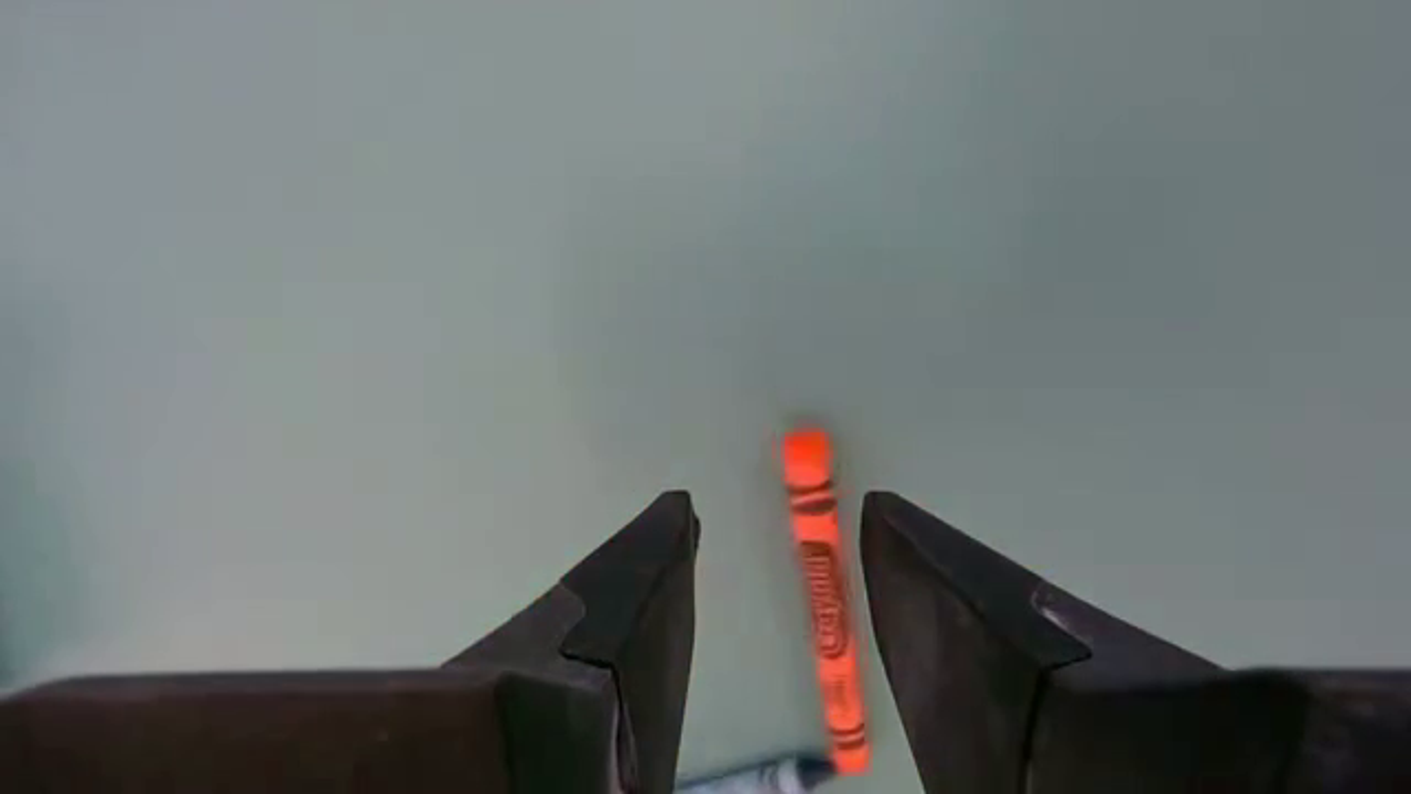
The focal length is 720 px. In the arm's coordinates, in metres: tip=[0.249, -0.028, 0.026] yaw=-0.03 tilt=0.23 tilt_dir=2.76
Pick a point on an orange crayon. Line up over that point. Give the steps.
Orange crayon: at (805, 442)
Going straight down, the gripper lands at: (799, 459)
Offset right in the picture: about 0.001 m
Offset up in the picture: about 0.003 m
Picture right, in the arm's axes = (cos(yaw), sin(yaw)) = (cos(-0.03), sin(-0.03)) = (1.000, -0.030)
Picture up, in the arm's axes = (-sin(yaw), cos(yaw)) = (0.030, 1.000)
Move = offset right * picture right + offset up * picture up = 0.001 * (1.000, -0.030) + 0.003 * (0.030, 1.000) = (0.001, 0.003) m
New position = tip + move = (0.249, -0.028) + (0.001, 0.003) = (0.250, -0.025) m
Distance to move = sqrt(0.001^2 + 0.003^2) = 0.003 m
Lined up to begin with (within 0.02 m)? 0.003 < 0.02, so yes
